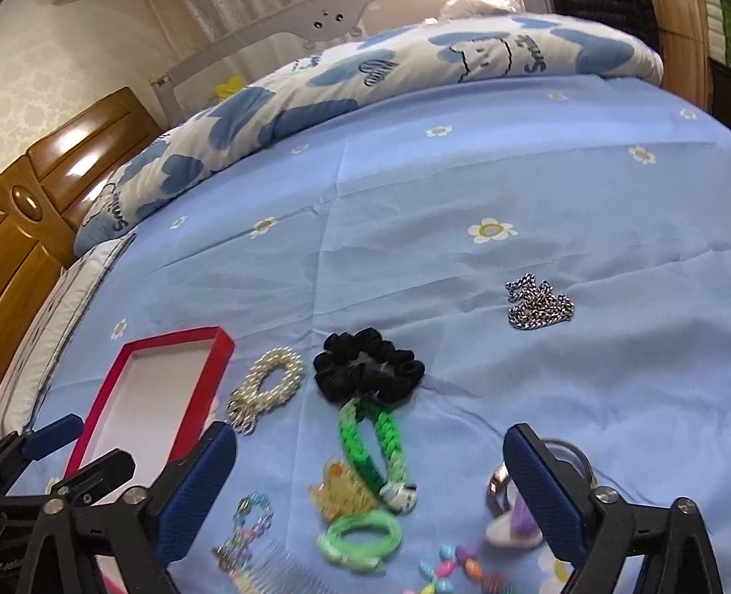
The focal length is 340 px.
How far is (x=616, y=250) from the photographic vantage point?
250mm

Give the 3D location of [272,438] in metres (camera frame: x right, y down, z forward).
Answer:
(-0.074, 0.110, 0.240)

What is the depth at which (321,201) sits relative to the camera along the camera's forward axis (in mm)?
481

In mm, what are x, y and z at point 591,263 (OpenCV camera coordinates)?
(202, -35, 252)

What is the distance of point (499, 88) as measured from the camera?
0.63 m

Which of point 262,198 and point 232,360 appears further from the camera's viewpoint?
point 262,198

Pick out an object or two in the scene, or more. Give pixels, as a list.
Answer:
- green hair tie [361,541]
- green braided bracelet [372,446]
- wooden headboard [8,240]
- pastel bead bracelet [247,528]

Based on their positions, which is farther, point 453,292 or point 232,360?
point 232,360

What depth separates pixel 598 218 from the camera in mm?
285

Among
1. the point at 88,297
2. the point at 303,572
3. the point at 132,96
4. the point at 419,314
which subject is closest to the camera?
the point at 303,572

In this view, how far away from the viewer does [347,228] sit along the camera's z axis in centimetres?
40.1

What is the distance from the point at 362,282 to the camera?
32.9cm

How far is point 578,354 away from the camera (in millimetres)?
199

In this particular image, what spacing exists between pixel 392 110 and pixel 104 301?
0.79 meters

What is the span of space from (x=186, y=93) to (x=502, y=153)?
1.70 metres

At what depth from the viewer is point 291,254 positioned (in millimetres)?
408

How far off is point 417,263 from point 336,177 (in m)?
0.28

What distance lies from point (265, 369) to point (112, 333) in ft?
1.35
